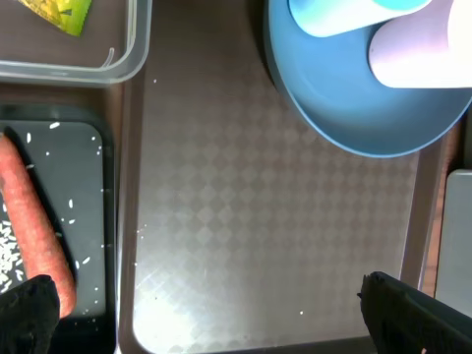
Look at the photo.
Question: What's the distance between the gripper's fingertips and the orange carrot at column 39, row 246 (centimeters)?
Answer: 16.6

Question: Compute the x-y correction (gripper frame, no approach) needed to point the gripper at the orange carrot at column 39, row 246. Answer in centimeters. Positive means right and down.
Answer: [-11.3, 6.5]

